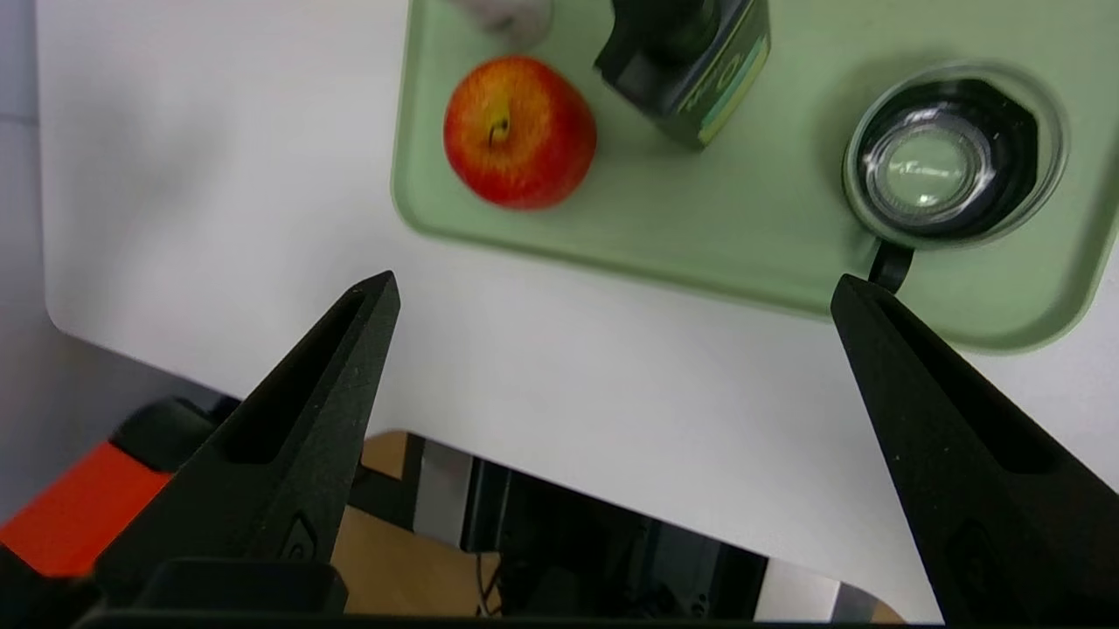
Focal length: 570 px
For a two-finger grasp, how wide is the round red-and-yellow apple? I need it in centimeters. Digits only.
8.0
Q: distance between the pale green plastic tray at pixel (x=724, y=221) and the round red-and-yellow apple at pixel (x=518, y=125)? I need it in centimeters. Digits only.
12.2
